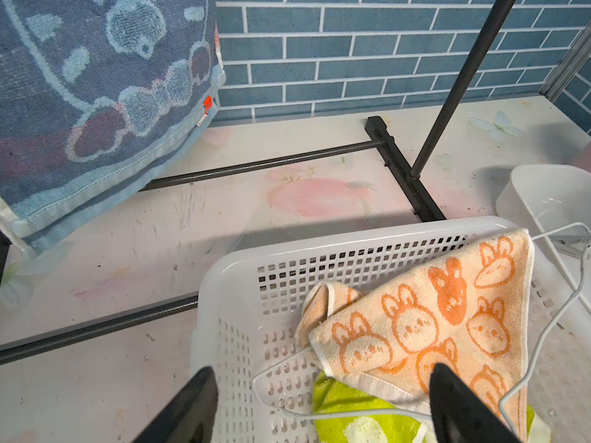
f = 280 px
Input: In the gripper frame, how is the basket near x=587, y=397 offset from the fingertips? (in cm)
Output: right 23.4 / down 16.5 / forward 9.0
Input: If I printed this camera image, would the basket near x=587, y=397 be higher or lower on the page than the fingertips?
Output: lower
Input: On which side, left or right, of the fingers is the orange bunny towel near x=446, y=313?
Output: right
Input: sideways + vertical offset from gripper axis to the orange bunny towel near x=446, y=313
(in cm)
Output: right 12.8 / down 13.8
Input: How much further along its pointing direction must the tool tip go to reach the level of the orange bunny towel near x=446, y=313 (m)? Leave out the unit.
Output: 0.155
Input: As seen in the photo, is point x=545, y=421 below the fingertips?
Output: yes
